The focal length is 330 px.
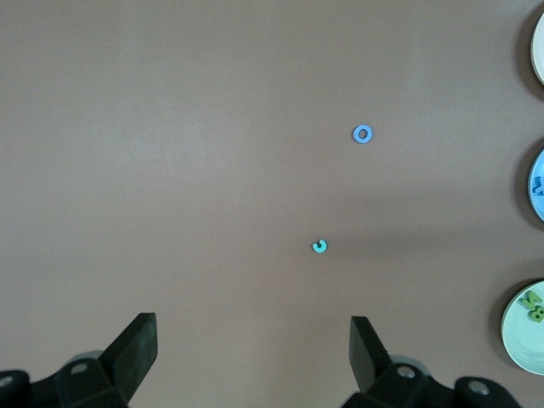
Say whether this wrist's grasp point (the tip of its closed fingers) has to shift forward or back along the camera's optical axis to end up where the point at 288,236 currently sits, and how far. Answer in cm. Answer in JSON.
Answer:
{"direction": "forward", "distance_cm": 47.1}

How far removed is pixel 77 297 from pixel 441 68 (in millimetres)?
820

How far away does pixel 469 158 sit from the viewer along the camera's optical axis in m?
0.618

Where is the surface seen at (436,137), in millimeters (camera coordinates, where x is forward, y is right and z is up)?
(613, 303, 132)

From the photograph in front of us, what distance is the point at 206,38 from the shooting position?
58.7 centimetres

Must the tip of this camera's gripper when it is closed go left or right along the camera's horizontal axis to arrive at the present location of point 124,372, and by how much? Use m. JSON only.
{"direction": "left", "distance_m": 0.044}

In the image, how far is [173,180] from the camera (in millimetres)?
619

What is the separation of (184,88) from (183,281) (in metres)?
0.365

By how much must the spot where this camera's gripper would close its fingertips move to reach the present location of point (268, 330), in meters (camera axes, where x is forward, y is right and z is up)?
(0.495, -0.003, -0.183)

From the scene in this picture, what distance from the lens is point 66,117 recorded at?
0.603m

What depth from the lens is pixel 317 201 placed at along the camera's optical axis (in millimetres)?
627

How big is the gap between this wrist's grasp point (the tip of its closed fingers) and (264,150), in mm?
480

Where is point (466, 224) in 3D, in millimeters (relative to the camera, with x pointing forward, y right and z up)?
(634, 371, -33)

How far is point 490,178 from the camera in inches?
24.53

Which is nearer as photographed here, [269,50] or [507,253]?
[269,50]

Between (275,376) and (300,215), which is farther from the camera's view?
(275,376)

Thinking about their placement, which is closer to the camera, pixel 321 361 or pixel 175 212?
pixel 175 212

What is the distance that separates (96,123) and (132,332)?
586 millimetres

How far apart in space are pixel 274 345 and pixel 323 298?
139 millimetres

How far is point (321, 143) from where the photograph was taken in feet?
2.011

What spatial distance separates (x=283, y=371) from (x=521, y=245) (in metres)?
0.535

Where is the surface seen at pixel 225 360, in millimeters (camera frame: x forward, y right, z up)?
(667, -100, -311)

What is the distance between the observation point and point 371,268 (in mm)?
644

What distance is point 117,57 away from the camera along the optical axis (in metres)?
0.590

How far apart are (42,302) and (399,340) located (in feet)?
2.366
